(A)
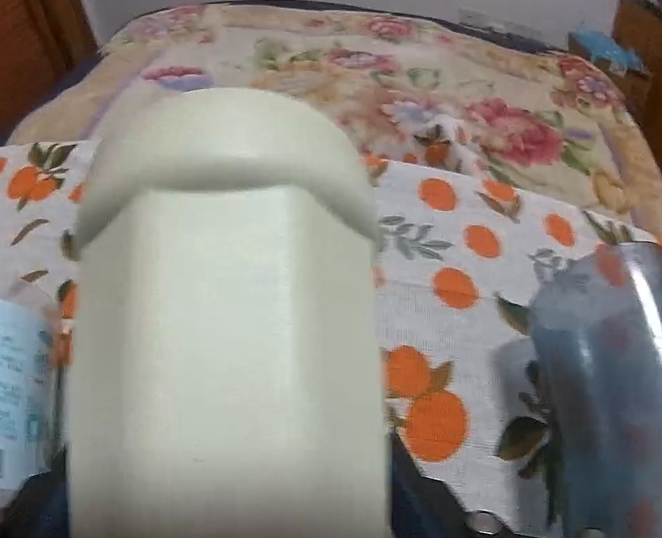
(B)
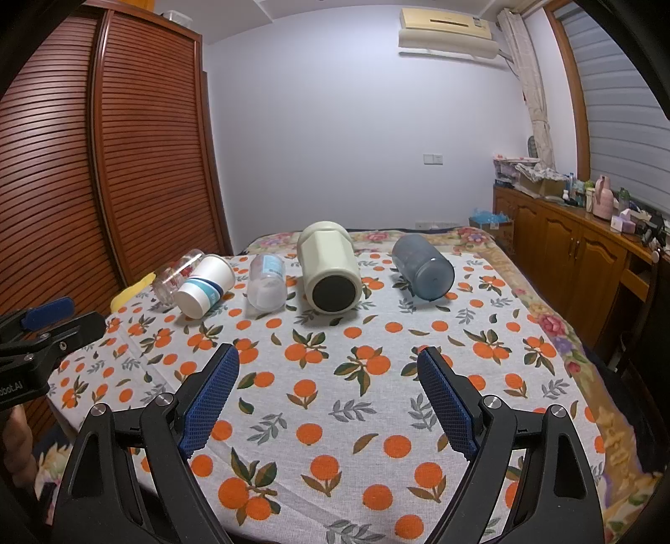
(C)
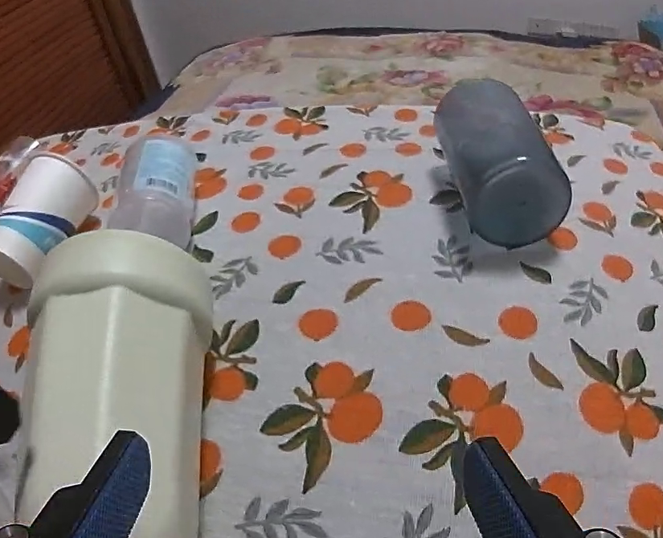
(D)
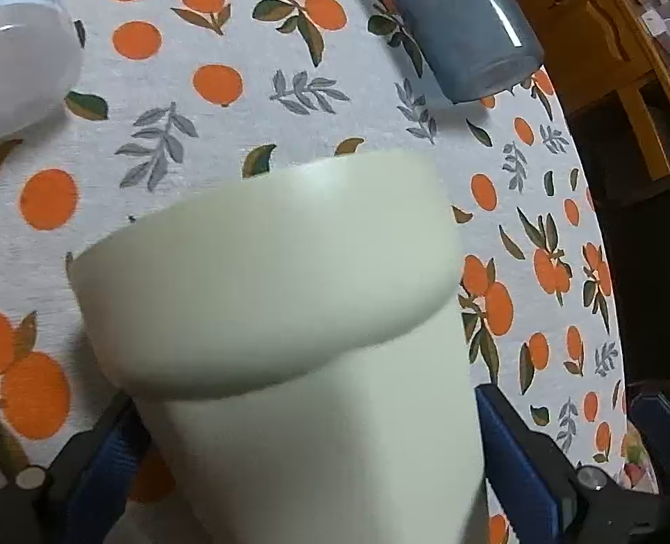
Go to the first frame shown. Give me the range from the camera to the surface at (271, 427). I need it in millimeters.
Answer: 66 mm.
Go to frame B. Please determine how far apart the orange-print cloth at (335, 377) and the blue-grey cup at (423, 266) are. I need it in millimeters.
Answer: 176 mm.
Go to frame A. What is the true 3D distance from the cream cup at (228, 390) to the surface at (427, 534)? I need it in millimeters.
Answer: 53 mm.
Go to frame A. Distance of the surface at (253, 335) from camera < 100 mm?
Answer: Yes.
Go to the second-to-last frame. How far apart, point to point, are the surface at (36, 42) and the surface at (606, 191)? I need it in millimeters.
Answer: 1180 mm.
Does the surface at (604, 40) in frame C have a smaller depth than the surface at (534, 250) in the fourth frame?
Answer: No.
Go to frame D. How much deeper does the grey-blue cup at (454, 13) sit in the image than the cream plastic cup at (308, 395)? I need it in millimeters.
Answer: 110 mm.
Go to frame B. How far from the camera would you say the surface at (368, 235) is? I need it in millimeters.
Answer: 1466 mm.
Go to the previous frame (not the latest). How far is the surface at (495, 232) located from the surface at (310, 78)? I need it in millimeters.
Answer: 988 mm.
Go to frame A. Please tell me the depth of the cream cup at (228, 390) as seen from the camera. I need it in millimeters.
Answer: 67 mm.
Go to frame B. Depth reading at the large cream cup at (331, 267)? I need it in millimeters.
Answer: 296 mm.
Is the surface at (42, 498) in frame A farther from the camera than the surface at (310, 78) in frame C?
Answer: No.
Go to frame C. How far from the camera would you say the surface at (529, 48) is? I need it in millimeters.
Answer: 1163 mm.
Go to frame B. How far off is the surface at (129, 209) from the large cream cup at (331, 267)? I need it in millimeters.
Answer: 904 mm.
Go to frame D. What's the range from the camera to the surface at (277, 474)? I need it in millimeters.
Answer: 70 mm.
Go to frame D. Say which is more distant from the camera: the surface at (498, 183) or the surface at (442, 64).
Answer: The surface at (498, 183).
